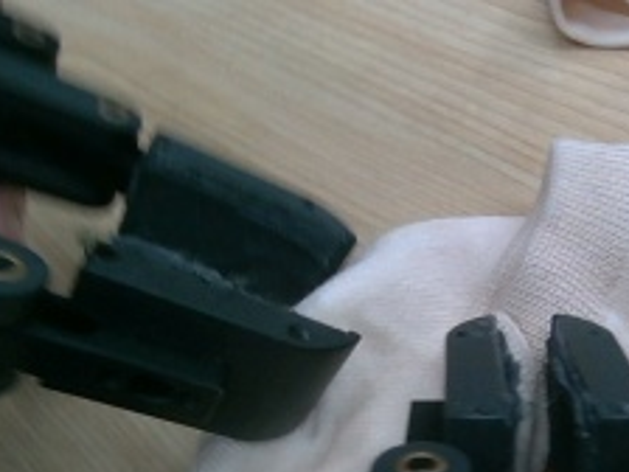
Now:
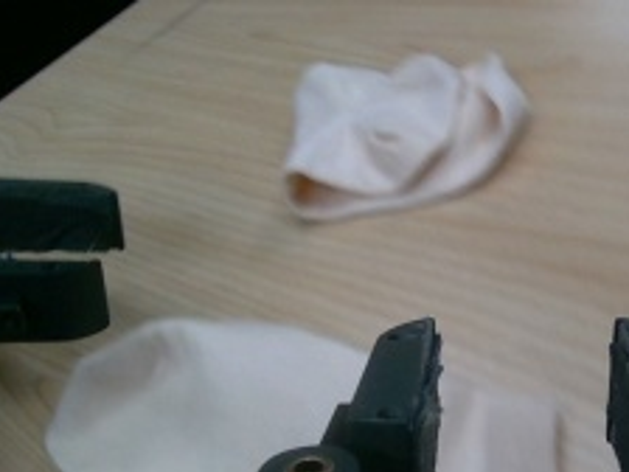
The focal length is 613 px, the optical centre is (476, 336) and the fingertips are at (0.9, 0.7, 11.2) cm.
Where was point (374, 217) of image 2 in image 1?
out of view
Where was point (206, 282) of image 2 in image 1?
[419, 92]
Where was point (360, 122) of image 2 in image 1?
out of view
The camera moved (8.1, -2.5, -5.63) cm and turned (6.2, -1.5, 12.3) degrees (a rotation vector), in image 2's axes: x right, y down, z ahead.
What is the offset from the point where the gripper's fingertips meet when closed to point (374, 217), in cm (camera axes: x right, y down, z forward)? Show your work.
In image 1: out of view, so can't triangulate
Depth: about 23.4 cm
Right of the camera = (x - centre x) * depth / focal length = (374 - 476) * 23.4 / 613 = -3.9 cm
Down from the camera = (y - centre y) * depth / focal length = (217 - 336) * 23.4 / 613 = -4.5 cm
From the fingertips = (right, down, depth) - fingertips = (-3.9, -4.5, 23.4) - (0.9, 0.7, 11.2) = (-4.8, -5.2, 12.2) cm
Would the fingertips close on that exact spot? no
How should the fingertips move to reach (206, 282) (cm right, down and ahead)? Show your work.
In image 1: (419, 92)
Lens distortion: small
Corrected for the turn = (419, 92) rotated by (-6.2, 1.5, -12.3) degrees = (395, 181)
Parallax in x = 395 - 206 = 189 px
Pixels from centre = 395 - 476 = -81 px
Depth = (focal length * move right - pixels from centre * move ahead) / parallax = (613 * 8.1 - (-81) * (-5.63)) / 189 = (4965.3 - 456.03) / 189 = 4509.27 / 189 = 23.9 cm
Right of the camera = (x - centre x) * depth / focal length = (206 - 476) * 23.9 / 613 = -10.5 cm
Down from the camera = (y - centre y) * depth / focal length = (282 - 336) * 23.9 / 613 = -2.1 cm
From the fingertips = (right, down, depth) - fingertips = (-10.5, -2.1, 23.9) - (0.9, 0.7, 11.2) = (-11.4, -2.8, 12.7) cm
Would the fingertips close on that exact spot? no
